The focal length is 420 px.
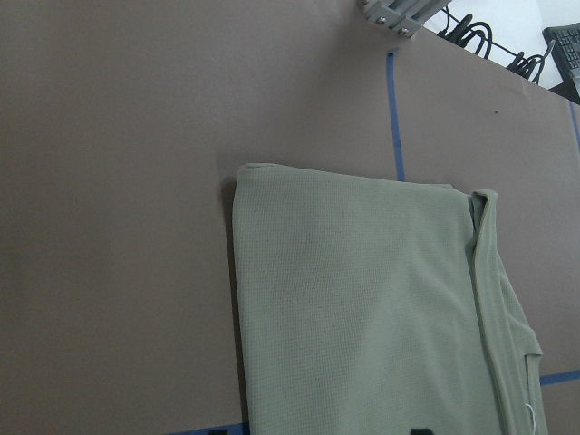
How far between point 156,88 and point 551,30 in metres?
0.983

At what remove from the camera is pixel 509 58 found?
0.715 m

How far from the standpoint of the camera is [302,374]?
0.299 m

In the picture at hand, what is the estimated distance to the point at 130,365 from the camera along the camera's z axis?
0.245 m

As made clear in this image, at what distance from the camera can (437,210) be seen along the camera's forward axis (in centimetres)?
42.1

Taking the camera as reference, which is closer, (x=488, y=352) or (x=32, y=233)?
(x=32, y=233)

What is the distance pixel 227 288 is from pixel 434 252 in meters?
0.217

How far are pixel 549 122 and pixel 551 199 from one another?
5.14 inches

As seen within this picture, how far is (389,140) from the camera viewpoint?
0.413m

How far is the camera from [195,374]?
26.3 cm

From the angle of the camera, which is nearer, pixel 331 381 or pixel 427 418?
pixel 331 381

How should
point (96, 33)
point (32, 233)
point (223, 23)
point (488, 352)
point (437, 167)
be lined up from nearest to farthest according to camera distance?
point (32, 233) < point (96, 33) < point (223, 23) < point (488, 352) < point (437, 167)

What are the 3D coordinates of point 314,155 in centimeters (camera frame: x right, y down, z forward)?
(2.1, -5.5, 35.8)

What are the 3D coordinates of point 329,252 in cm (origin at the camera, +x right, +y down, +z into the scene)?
(3.1, 2.6, 34.0)

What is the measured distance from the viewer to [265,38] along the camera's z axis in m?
0.361

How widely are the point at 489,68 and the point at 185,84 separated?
1.417ft

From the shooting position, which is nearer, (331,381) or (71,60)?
(71,60)

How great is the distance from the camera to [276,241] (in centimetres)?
31.7

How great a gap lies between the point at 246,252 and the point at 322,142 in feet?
0.414

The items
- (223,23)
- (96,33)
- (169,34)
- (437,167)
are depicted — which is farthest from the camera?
(437,167)

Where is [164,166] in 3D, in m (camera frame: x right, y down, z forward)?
(-0.085, -0.036, 0.285)

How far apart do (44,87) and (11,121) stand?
30 mm

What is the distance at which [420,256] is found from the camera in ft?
1.295
